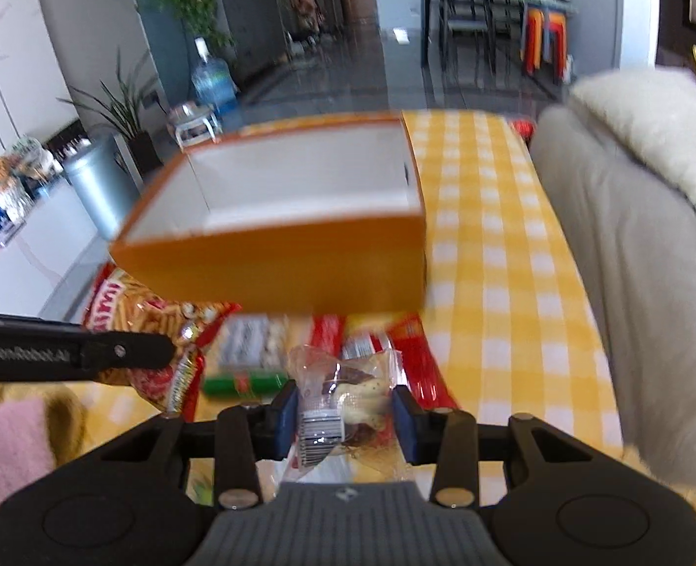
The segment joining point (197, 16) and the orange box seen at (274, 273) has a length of 2.74 m.
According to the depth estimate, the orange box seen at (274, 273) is 0.32 m from the camera.
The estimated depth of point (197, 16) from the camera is 1.98 m.
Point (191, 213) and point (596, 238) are 0.63 m apart.
